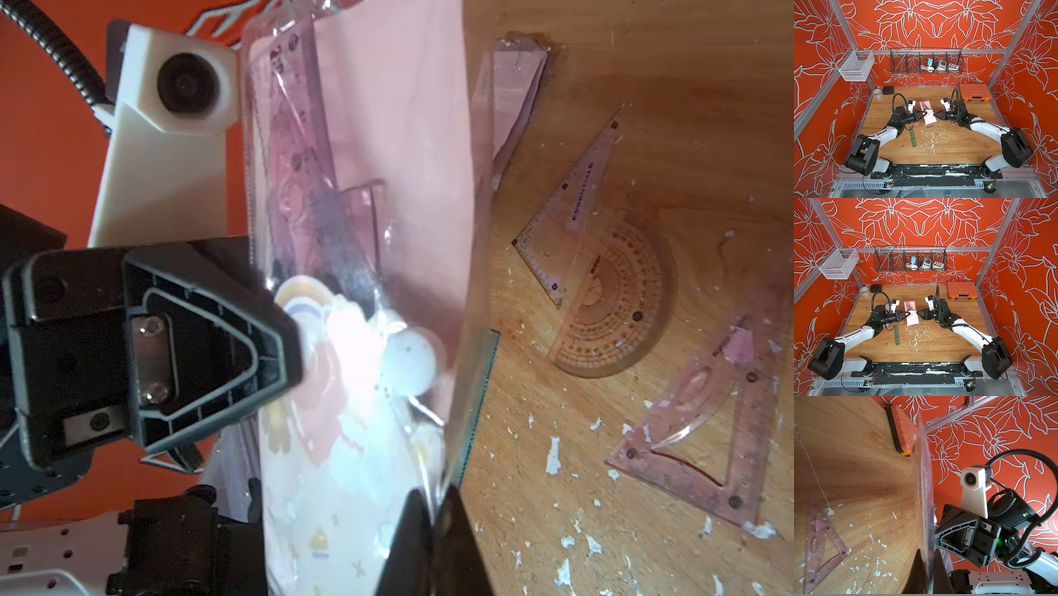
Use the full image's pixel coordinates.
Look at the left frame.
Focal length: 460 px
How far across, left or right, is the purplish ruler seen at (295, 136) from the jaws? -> left by 4.0 cm
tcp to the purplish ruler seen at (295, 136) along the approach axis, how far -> 6.3 cm
